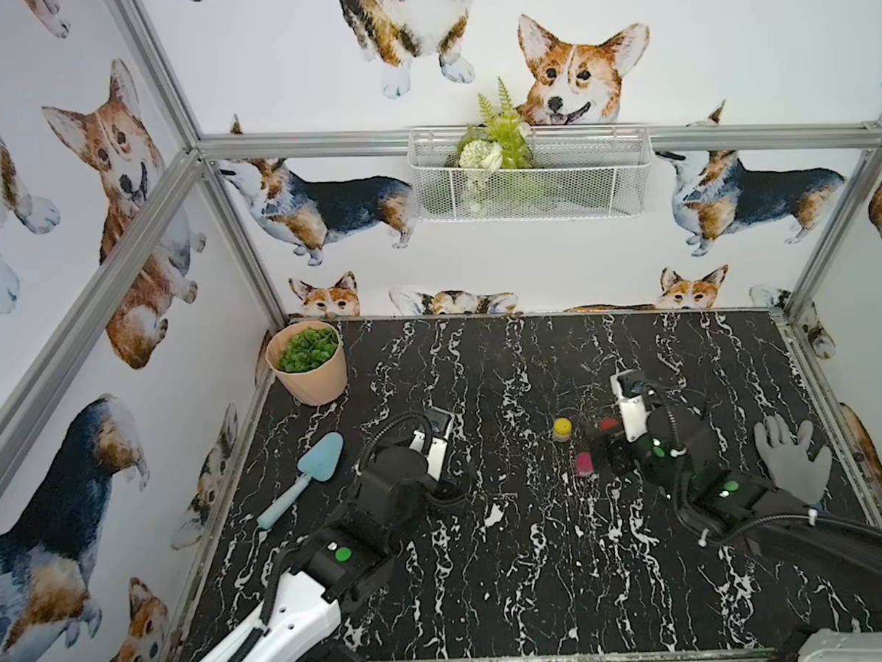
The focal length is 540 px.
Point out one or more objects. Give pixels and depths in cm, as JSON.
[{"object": "green fern plant", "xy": [504, 140], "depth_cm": 84.1}, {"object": "grey rubber glove", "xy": [800, 475], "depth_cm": 96.6}, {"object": "beige pot with green plant", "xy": [307, 358], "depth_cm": 101.5}]
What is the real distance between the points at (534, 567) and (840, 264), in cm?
87.9
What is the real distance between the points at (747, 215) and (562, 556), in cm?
75.6
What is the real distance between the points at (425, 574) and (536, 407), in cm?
37.6
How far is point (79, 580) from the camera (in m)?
0.68
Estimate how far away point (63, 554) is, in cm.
65.4
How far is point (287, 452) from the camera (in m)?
1.02
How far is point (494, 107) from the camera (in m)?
0.82
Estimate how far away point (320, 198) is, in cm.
105.4
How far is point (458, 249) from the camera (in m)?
1.17
